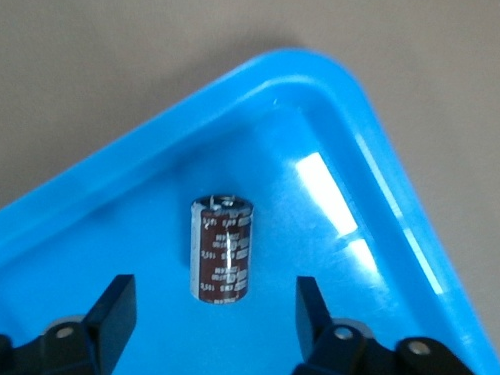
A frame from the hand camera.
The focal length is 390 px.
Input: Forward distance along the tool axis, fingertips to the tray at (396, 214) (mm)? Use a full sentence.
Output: Projected onto the approach axis, the distance from the fingertips to the tray at (396, 214) comes to 16 mm.
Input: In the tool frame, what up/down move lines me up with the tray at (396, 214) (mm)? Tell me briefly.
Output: Move the gripper 36 mm up.
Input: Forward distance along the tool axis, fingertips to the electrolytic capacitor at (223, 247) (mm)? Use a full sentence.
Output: Projected onto the approach axis, the distance from the fingertips to the electrolytic capacitor at (223, 247) comes to 17 mm.
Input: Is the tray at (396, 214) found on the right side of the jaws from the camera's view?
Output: Yes
